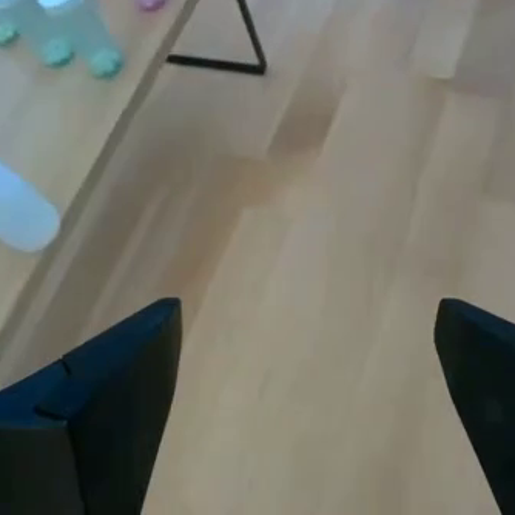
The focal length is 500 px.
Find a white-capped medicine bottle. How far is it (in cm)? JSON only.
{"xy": [70, 8], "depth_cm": 29.6}
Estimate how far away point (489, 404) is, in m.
0.08
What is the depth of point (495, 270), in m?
0.37
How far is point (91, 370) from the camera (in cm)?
7.2
